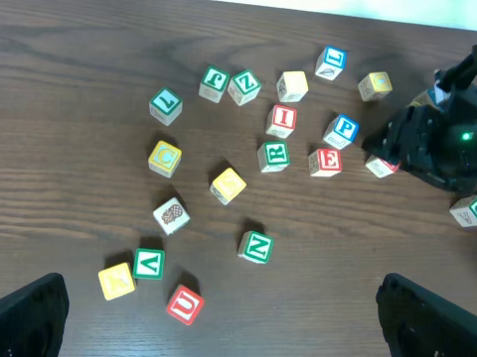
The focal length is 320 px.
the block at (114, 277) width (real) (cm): 3.1
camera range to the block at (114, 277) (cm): 33.3
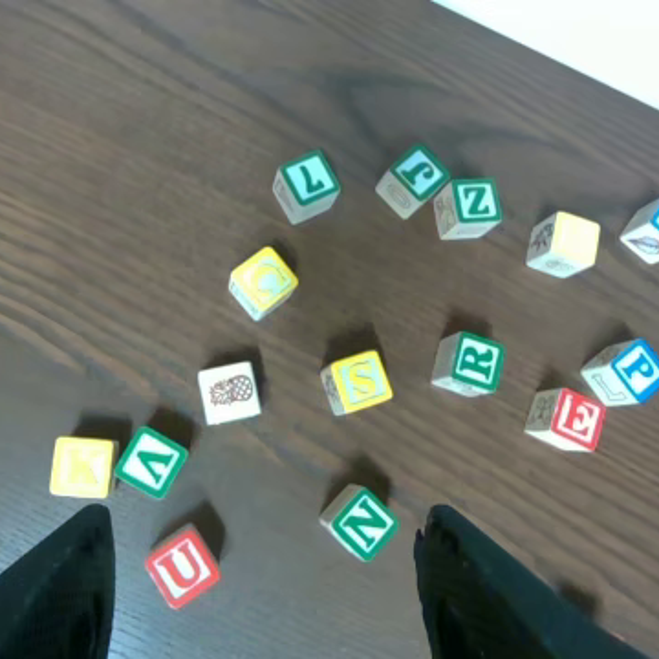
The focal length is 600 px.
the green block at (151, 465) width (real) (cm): 3.2
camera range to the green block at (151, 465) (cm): 32.1
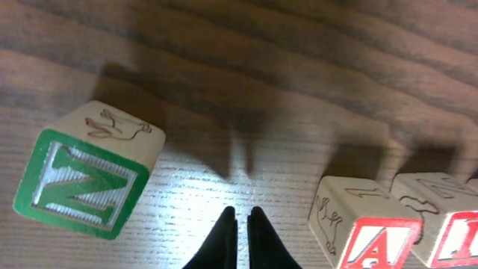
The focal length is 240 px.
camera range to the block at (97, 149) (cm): 6.6
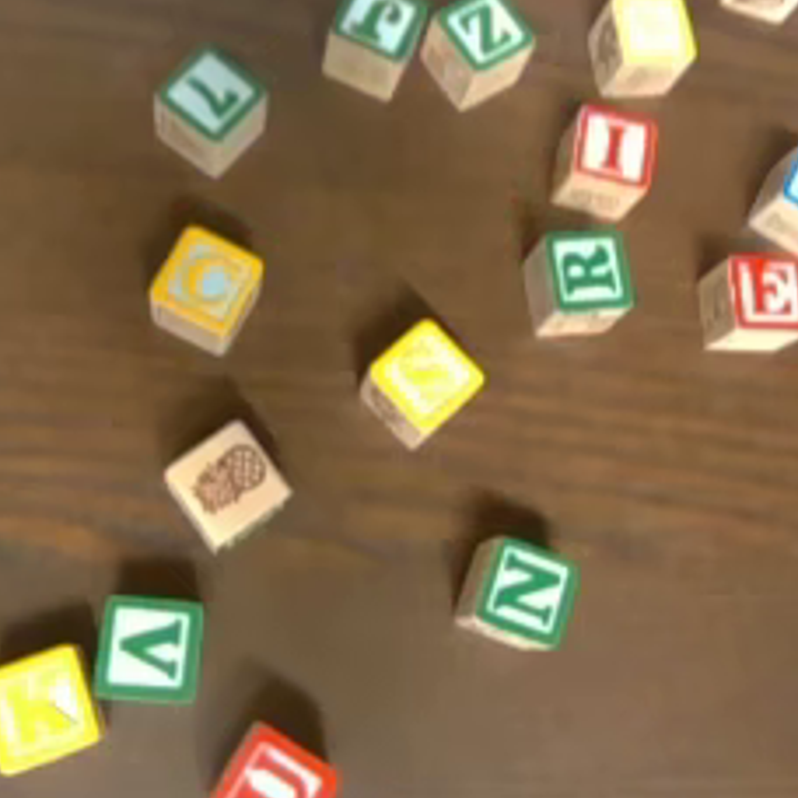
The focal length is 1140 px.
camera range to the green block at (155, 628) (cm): 35.2
